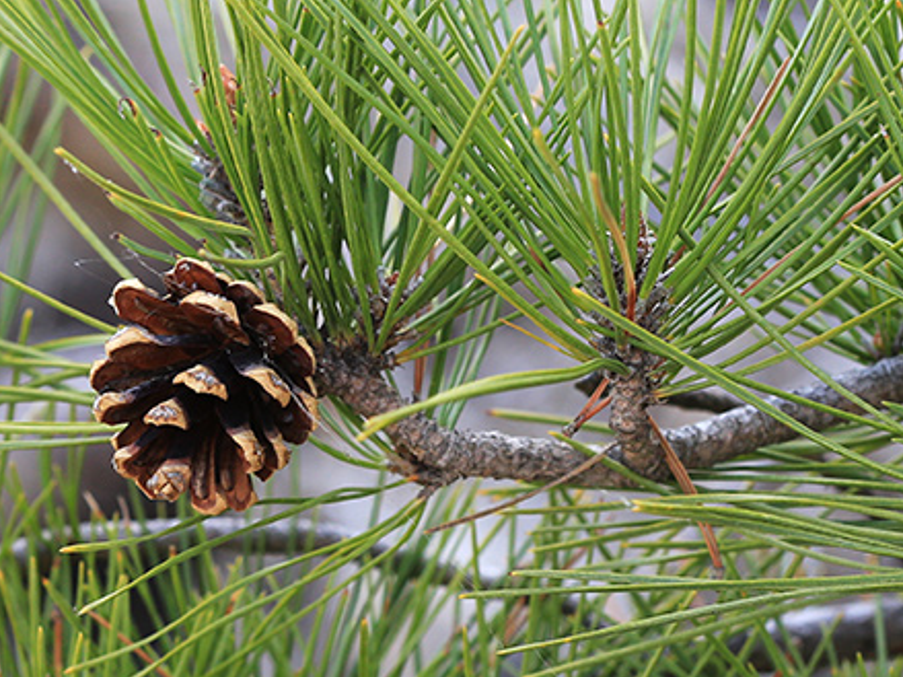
* **the pine cone at [204, 387] camera depth:** 37 centimetres
* **the twig at [681, 443] z distance from camera:** 42 centimetres
* **closest to lens, the spot at pixel [562, 626] or the spot at pixel [669, 322]:** The spot at pixel [669, 322]
